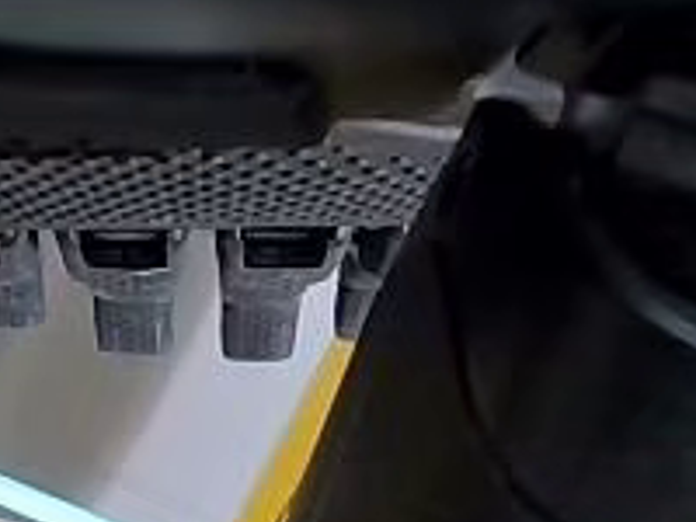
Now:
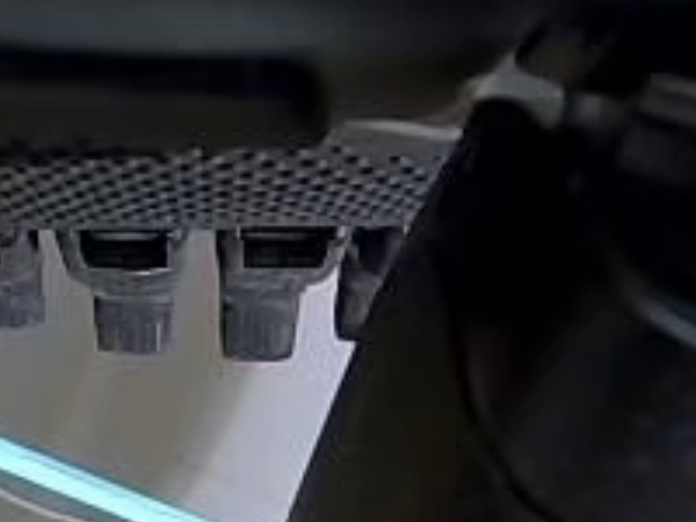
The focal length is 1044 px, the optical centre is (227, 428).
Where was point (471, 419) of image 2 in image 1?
on the gripper
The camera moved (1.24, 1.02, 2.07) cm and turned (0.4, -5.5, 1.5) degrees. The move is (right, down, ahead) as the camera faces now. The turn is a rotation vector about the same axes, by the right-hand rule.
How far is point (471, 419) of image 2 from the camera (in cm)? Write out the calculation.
Match in image 1: it moves with the camera, so can't triangulate
Depth by eye ~ 6.0 cm
